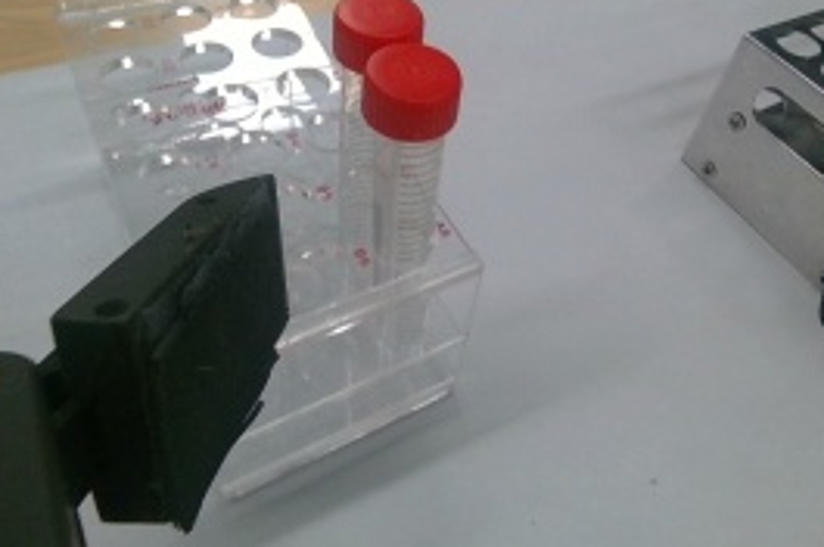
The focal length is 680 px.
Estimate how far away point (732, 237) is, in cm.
30.0
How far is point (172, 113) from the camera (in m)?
0.20
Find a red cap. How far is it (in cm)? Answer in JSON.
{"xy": [415, 76], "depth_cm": 13.9}
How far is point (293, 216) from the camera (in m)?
0.18
